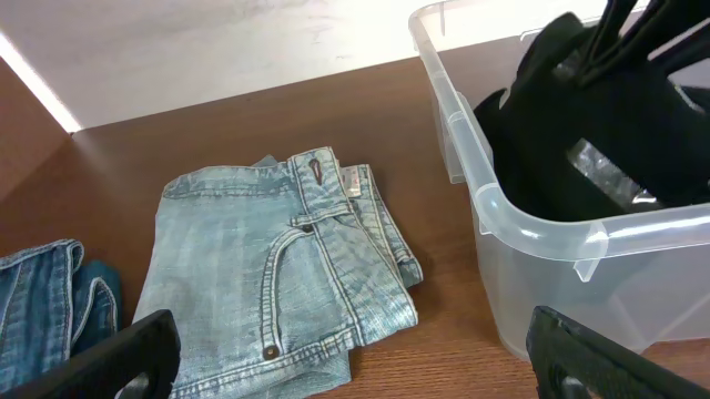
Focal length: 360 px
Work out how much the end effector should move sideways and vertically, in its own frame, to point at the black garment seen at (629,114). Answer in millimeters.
It's 139mm to the right and 32mm up.

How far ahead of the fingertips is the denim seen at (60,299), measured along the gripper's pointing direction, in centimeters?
12.8cm in the pointing direction.

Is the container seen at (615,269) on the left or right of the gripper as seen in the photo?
Right, as far as I can tell.

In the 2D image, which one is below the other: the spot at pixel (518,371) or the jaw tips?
The spot at pixel (518,371) appears below the jaw tips in the 2D image.

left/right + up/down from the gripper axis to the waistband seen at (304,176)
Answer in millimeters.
The gripper should go 47mm to the left and 54mm down.

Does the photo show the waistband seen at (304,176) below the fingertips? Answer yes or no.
No.

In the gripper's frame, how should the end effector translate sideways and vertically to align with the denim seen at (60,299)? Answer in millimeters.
The in-plane displacement from the gripper axis to the denim seen at (60,299) amounts to 212mm to the left and 105mm down.

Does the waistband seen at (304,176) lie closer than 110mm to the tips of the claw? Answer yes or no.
No

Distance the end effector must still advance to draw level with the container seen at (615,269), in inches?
Something like 1.8in.

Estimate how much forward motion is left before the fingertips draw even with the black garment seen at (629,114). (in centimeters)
Around 11.1cm forward.

